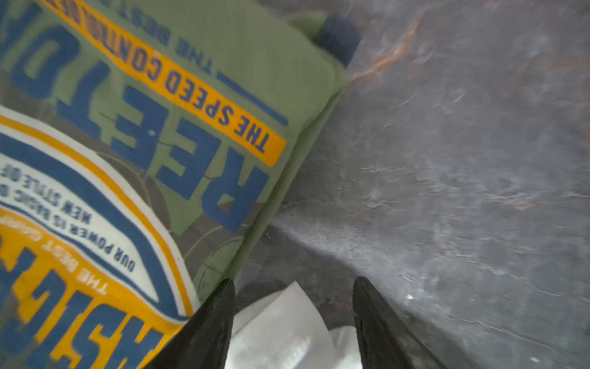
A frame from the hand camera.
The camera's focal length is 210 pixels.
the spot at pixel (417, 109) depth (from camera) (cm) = 12
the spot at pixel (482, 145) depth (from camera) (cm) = 12
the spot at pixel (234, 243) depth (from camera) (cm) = 8
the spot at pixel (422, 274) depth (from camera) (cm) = 12
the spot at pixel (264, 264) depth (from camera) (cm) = 12
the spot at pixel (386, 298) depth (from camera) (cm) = 12
